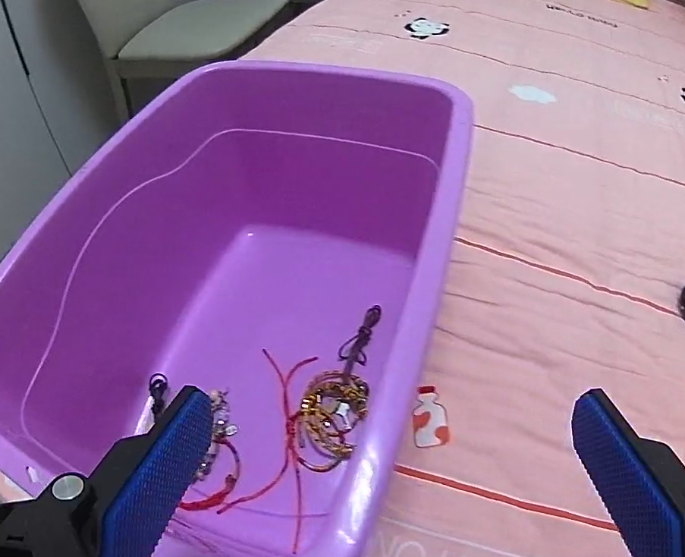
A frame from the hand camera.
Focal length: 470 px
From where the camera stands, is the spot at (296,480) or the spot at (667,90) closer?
The spot at (296,480)
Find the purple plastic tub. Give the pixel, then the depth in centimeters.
(454,165), 26.8 cm
